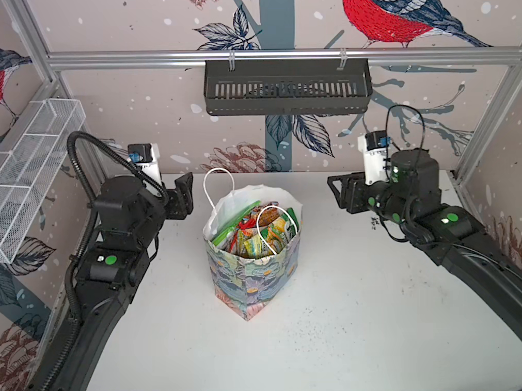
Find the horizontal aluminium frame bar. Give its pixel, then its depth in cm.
(208, 59), 93.2 cm
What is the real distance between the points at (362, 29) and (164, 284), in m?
0.82
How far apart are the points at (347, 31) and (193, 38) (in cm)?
38.2
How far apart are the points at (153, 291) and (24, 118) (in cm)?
51.4
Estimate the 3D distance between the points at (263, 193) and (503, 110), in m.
0.73
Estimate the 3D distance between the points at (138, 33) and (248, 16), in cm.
27.4
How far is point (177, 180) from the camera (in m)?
0.66
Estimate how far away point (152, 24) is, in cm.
91.2
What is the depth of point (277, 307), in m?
0.94
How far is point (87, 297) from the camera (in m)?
0.49
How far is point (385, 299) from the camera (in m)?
0.95
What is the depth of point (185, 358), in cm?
87.5
